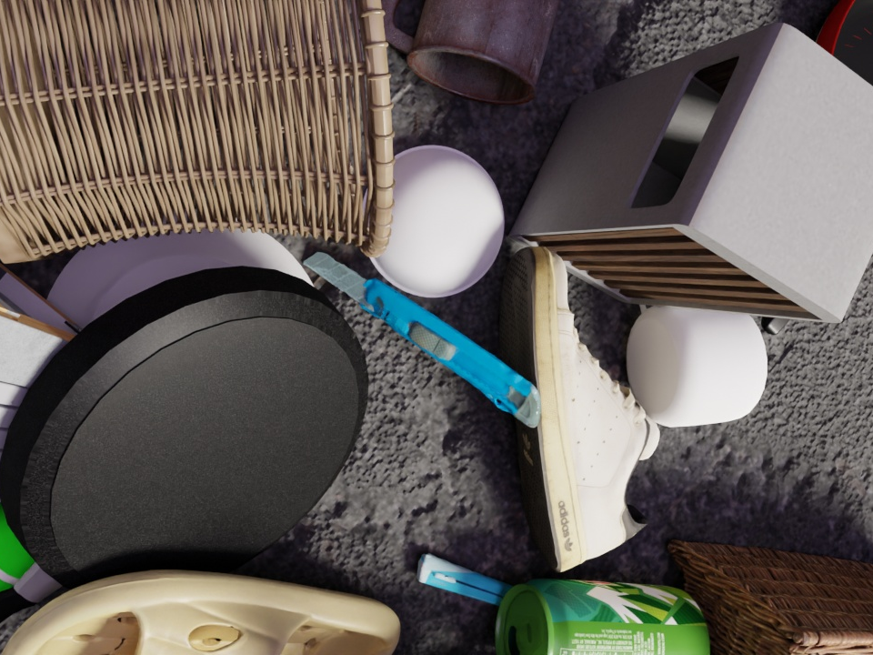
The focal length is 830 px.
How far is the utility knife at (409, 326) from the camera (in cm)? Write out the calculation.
Opposite edges: (317, 251), (540, 415)
Real span parallel to the image plane ≈ 18.7 cm
Span in the image = √((540 − 317)² + (415 − 251)²) = 277 px
Distance from the camera = focal length × real span ÷ span in the image = 830 × 18.7 ÷ 277 = 56.0 cm
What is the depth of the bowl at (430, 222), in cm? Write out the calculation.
Opposite edges: (437, 145), (437, 298)
Real span parallel to the image plane ≈ 10.8 cm
Span in the image = 298 − 145 = 153 px
Distance from the camera = focal length × real span ÷ span in the image = 830 × 10.8 ÷ 153 = 58.6 cm
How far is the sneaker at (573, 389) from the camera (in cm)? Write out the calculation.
Opposite edges: (532, 245), (579, 565)
Real span parallel to the image plane ≈ 23.6 cm
Span in the image = √((579 − 532)² + (565 − 245)²) = 323 px
Distance from the camera = focal length × real span ÷ span in the image = 830 × 23.6 ÷ 323 = 60.6 cm
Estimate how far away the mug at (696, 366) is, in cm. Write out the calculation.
Opposite edges: (626, 366), (768, 366)
Real span parallel to the image plane ≈ 10.8 cm
Span in the image = 768 − 626 = 142 px
Distance from the camera = focal length × real span ÷ span in the image = 830 × 10.8 ÷ 142 = 63.1 cm
